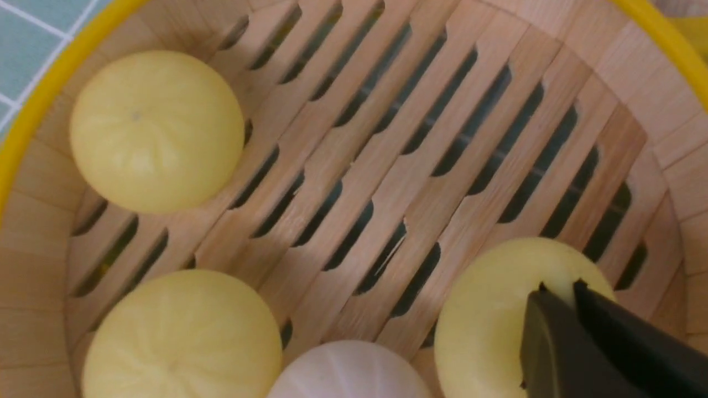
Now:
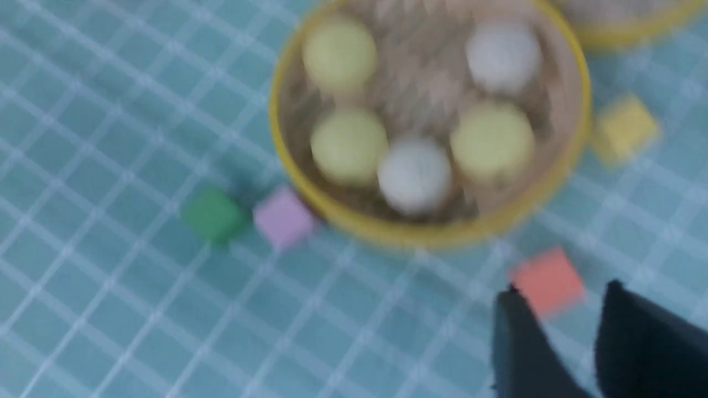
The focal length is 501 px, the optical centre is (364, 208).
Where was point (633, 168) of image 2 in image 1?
out of view
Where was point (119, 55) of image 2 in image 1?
out of view
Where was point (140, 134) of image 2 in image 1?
out of view
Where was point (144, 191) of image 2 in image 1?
out of view
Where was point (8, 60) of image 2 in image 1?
out of view
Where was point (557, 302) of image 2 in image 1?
out of view
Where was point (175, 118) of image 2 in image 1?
out of view
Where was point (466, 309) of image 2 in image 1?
out of view
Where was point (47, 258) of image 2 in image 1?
out of view
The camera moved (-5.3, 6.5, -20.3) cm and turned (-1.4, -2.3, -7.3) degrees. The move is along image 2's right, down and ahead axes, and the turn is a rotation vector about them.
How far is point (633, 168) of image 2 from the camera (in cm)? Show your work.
Same point in image 1: out of view, so can't triangulate
Estimated depth ≈ 38.0 cm
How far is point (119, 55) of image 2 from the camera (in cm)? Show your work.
Same point in image 1: out of view, so can't triangulate
Estimated depth ≈ 53.6 cm
